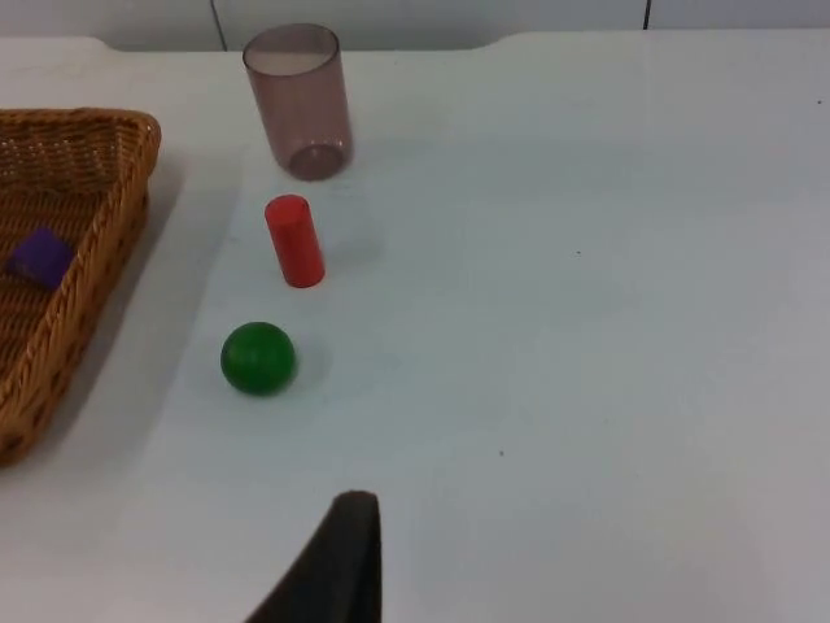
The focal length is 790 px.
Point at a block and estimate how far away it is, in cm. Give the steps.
Position in the image: (39, 255)
Edges: (30, 279), (54, 233)
Apparent size = √((54 - 30)² + (279 - 233)²) = 52 px
Physical size ≈ 3.6 cm
Depth = focal length × physical size / apparent size = 790 × 3.6 / 52 = 54.7 cm
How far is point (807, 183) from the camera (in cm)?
57.7
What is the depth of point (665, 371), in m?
0.48
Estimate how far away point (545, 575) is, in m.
0.40
